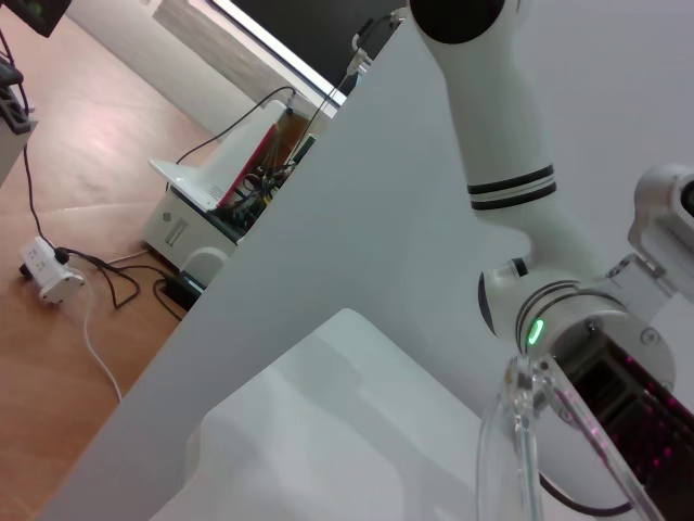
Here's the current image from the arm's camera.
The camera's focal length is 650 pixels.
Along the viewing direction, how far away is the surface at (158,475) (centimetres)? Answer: About 95.1 cm.
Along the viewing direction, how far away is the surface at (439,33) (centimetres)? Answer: About 39.4 cm.
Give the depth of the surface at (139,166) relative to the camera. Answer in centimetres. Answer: About 275.9 cm.
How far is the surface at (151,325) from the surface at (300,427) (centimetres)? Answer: About 148.2 cm.
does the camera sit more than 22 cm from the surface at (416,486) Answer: Yes.
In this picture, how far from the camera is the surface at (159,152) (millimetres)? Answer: About 3064 mm.
